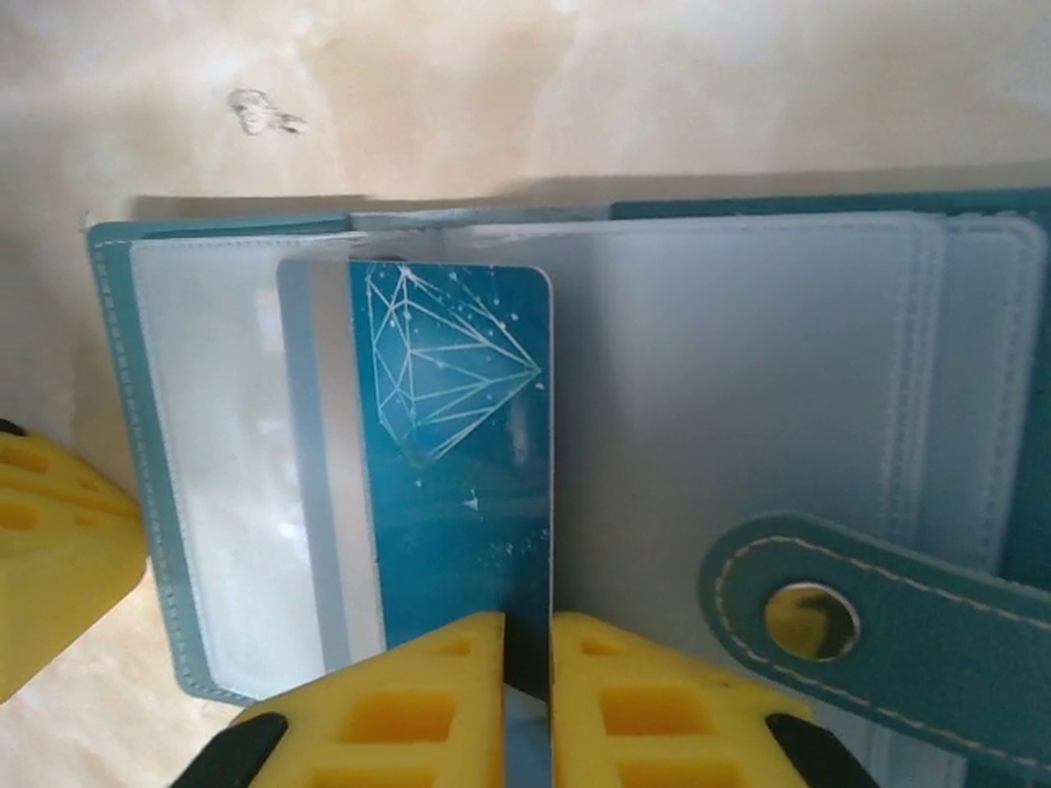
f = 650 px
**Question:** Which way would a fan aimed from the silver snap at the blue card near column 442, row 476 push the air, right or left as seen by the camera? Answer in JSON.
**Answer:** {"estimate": "left"}

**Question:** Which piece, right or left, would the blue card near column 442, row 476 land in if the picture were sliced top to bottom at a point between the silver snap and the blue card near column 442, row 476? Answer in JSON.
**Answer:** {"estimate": "left"}

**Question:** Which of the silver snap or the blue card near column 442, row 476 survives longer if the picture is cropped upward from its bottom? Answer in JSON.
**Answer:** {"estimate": "the blue card"}

